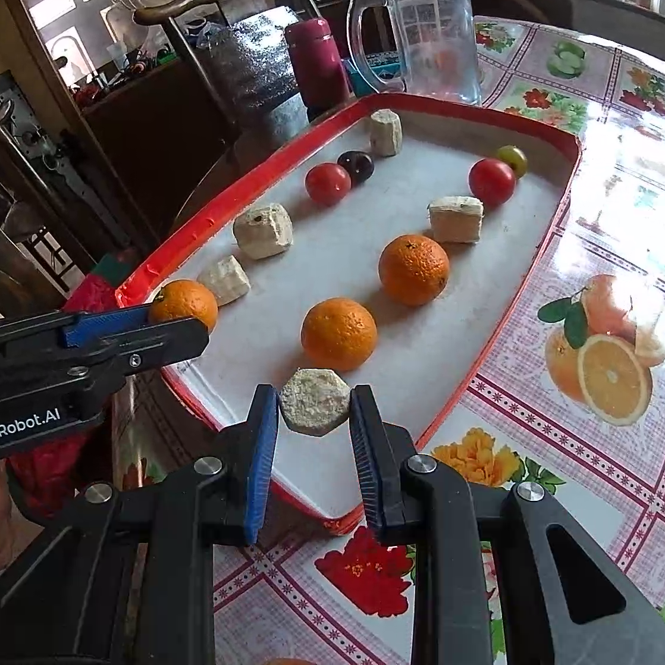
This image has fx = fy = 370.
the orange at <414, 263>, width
Probably around 0.036 m.

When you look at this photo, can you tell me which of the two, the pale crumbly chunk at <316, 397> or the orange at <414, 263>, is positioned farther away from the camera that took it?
That's the orange.

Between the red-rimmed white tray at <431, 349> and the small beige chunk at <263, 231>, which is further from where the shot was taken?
The small beige chunk, it's more distant.

